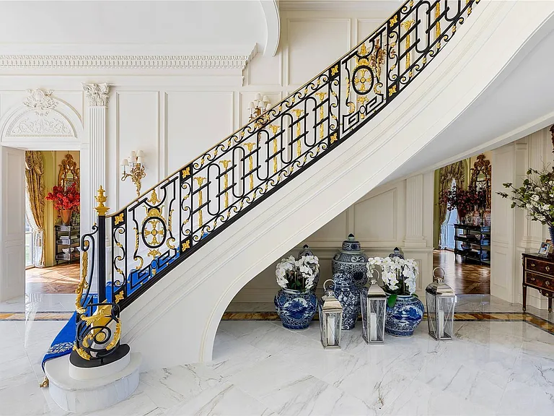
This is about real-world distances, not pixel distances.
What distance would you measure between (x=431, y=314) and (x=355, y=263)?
3.05 feet

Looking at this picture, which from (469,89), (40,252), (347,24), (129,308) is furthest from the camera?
(40,252)

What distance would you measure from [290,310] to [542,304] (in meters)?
3.43

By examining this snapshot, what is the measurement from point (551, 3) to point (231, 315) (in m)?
4.02

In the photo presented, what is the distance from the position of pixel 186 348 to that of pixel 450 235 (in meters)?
9.60

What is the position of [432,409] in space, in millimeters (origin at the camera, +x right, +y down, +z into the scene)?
(1059, 1373, 2352)

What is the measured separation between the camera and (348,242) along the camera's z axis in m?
4.06

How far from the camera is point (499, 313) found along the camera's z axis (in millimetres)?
4379

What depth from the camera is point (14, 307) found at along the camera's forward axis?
4.74 meters

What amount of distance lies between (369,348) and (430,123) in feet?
7.10

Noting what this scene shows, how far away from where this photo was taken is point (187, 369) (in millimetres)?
2959

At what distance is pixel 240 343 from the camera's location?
3510mm

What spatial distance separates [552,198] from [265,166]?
346cm

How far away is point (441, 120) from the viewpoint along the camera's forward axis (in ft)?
8.69

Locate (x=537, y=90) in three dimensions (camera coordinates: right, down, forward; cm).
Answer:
(178, -80, 236)

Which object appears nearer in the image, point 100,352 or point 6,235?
point 100,352

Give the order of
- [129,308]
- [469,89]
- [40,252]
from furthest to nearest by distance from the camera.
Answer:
[40,252], [129,308], [469,89]

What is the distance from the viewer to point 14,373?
290 cm

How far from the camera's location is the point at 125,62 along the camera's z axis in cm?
480

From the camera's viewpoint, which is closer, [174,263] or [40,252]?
[174,263]

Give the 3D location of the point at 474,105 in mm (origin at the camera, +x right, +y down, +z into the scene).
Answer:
(1387, -718, 2428)

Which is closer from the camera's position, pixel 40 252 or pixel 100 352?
pixel 100 352

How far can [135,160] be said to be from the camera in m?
4.77
